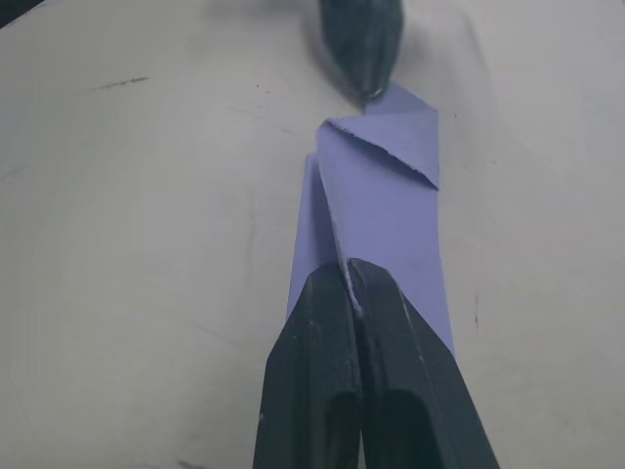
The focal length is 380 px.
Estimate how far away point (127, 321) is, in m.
0.084
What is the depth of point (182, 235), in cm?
9.8
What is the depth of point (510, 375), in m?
0.101
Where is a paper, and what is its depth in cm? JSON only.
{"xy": [369, 194], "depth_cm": 11.8}
